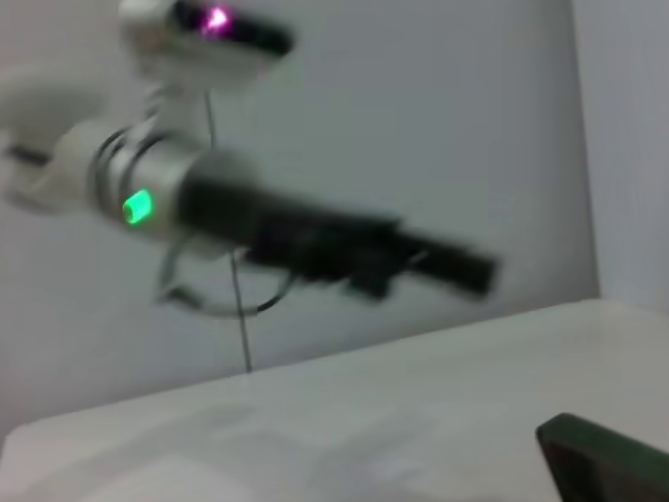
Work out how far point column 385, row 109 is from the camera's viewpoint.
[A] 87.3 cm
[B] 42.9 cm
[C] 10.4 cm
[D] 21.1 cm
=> [A]
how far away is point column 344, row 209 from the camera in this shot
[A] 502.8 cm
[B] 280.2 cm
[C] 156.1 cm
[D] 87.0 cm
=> [D]
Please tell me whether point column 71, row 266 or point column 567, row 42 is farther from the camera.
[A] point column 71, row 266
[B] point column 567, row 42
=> [B]
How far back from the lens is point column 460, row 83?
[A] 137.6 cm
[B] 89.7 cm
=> [B]
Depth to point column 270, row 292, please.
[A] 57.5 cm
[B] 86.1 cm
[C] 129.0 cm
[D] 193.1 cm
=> [B]
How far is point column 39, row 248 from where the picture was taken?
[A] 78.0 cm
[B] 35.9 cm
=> [A]
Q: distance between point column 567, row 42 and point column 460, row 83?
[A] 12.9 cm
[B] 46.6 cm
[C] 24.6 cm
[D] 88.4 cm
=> [A]
